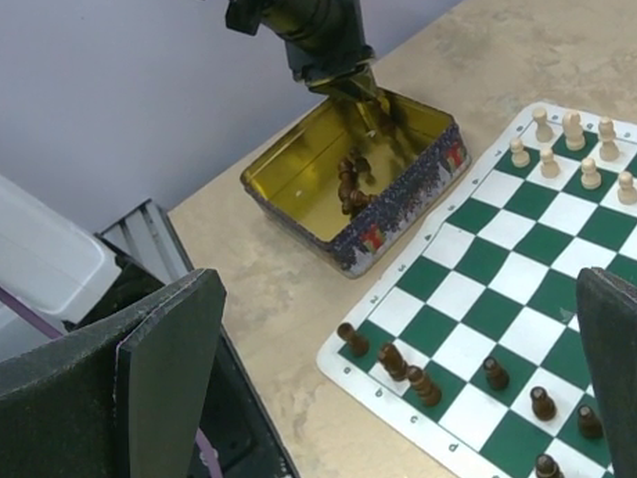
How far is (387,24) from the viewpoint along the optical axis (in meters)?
0.777

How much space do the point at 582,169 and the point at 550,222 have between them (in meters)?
0.052

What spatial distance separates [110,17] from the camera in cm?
64.9

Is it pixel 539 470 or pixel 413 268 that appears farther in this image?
pixel 413 268

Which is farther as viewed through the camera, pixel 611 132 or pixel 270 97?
pixel 270 97

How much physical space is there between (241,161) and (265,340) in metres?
0.276

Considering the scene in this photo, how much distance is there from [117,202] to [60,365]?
0.704m

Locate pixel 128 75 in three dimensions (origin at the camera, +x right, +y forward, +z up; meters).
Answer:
(-0.206, 0.689, 0.180)

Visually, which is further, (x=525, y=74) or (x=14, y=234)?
(x=525, y=74)

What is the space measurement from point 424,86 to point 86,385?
0.641 meters

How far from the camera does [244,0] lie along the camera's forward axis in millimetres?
447

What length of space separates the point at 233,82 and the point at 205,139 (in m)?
0.078

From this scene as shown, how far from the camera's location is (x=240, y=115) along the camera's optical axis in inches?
30.16

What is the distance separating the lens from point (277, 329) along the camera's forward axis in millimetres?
554

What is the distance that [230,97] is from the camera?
748 millimetres

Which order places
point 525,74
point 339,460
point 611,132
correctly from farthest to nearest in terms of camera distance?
1. point 525,74
2. point 611,132
3. point 339,460

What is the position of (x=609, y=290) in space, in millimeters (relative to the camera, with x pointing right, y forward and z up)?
(61, 119, -11)

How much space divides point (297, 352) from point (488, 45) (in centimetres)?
41.8

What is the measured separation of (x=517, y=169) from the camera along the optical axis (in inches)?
21.02

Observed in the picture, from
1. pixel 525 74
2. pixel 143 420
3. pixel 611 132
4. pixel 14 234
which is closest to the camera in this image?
pixel 143 420

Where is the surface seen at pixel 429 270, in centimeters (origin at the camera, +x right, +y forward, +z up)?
(9.7, 51.1, -2.7)

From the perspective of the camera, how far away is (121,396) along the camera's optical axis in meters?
0.102

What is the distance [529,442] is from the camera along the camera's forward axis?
0.384 m
